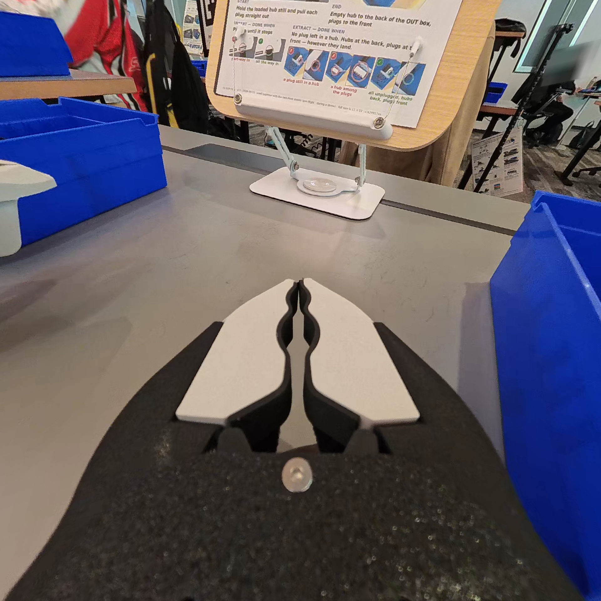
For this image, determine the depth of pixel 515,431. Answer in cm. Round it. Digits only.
16
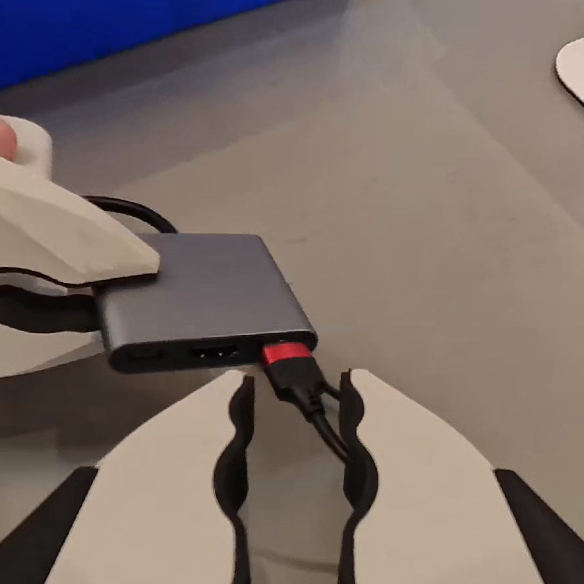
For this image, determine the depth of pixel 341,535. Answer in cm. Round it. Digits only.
19
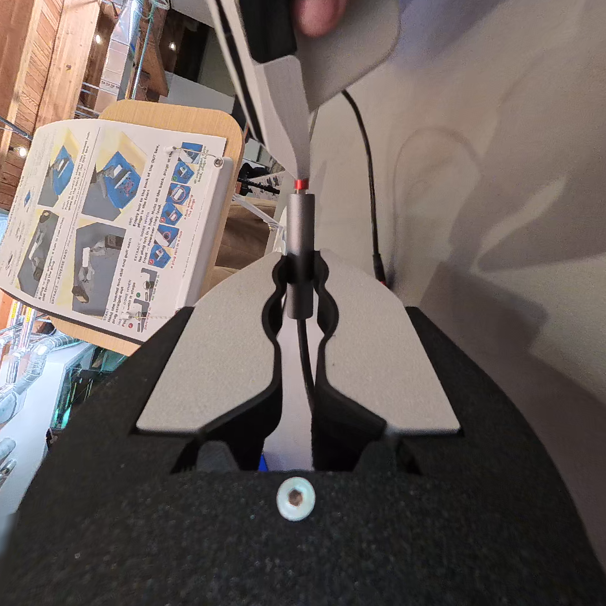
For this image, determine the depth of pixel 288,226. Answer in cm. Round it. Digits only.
13
